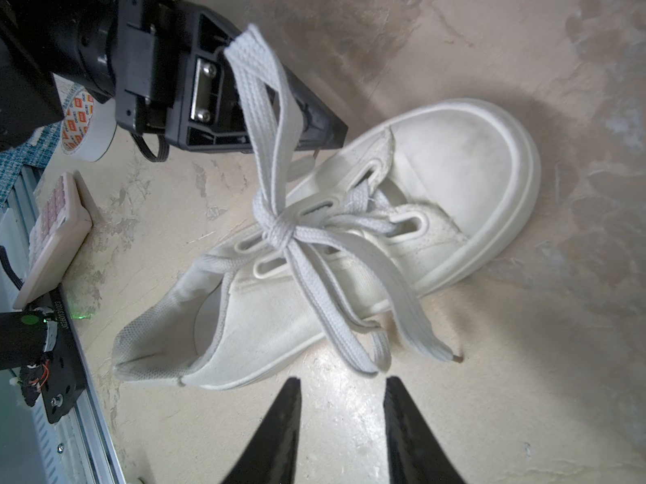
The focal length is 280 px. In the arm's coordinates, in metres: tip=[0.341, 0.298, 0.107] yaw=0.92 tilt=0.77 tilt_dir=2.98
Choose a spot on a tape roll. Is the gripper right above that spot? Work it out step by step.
Tape roll: pixel (88, 130)
Where the gripper would land: (399, 351)
Offset right in the image: about -0.376 m
Offset up in the image: about 0.224 m
Image right, in the arm's axes = (cos(yaw), sin(yaw)) = (cos(0.92), sin(0.92)) = (0.606, 0.796)
Image up, in the arm's axes = (-sin(yaw), cos(yaw)) = (-0.796, 0.606)
Move = offset right * image right + offset up * image up = -0.376 * (0.606, 0.796) + 0.224 * (-0.796, 0.606) = (-0.406, -0.164) m
Goal = tip + move = (0.341, 0.298) + (-0.406, -0.164) = (-0.065, 0.134) m
Length of the move = sqrt((-0.406)^2 + (-0.164)^2) = 0.438 m
Lined up (within 0.02 m)? 0.438 >= 0.02, so no
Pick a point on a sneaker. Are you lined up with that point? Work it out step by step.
Sneaker: pixel (391, 220)
Where the gripper would land: (399, 351)
Offset right in the image: about 0.011 m (as if seen from straight overhead; perspective puts the point's pixel left of the landing spot)
Offset up in the image: about 0.066 m
Image right, in the arm's axes = (cos(yaw), sin(yaw)) = (cos(0.92), sin(0.92)) = (0.606, 0.796)
Image up, in the arm's axes = (-sin(yaw), cos(yaw)) = (-0.796, 0.606)
Move = offset right * image right + offset up * image up = 0.011 * (0.606, 0.796) + 0.066 * (-0.796, 0.606) = (-0.046, 0.049) m
Goal = tip + move = (0.341, 0.298) + (-0.046, 0.049) = (0.295, 0.347) m
Length of the move = sqrt((-0.046)^2 + 0.049^2) = 0.067 m
Lined up (within 0.02 m)? 0.067 >= 0.02, so no
